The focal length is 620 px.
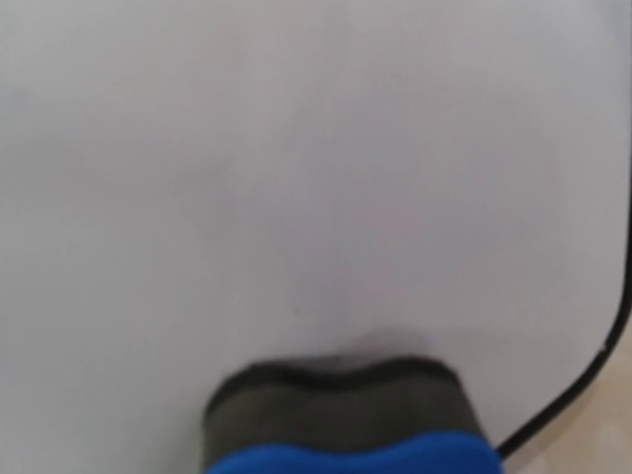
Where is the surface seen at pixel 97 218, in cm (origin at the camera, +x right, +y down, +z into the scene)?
(-2.9, -0.2, 8.0)

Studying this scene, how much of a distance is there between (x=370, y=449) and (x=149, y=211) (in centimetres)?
4.2

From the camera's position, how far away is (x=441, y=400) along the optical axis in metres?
0.081

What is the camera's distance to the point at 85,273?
3.23 inches

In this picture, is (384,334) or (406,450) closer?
(406,450)

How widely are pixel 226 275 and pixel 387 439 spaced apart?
3.2 centimetres

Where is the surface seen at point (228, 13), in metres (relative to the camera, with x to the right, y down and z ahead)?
(-0.011, -0.028, 0.074)

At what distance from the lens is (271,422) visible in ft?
0.246

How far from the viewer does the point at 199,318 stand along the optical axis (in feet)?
0.290

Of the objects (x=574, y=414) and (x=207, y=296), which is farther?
(x=574, y=414)

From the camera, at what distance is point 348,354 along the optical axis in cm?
9.7

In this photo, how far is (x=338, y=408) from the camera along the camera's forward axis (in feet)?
0.260

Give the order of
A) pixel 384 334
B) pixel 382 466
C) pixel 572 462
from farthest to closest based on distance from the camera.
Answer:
pixel 572 462, pixel 384 334, pixel 382 466

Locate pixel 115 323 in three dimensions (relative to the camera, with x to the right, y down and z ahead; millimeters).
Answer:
(-29, 12, 86)

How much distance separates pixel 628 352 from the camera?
0.183 metres

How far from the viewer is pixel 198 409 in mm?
93

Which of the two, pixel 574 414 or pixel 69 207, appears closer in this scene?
pixel 69 207

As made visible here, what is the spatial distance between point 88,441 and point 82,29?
0.235 feet

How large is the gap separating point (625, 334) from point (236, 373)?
147mm

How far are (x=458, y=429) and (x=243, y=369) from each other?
0.034 meters

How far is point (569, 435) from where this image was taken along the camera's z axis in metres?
0.167

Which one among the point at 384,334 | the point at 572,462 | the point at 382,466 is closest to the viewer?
the point at 382,466
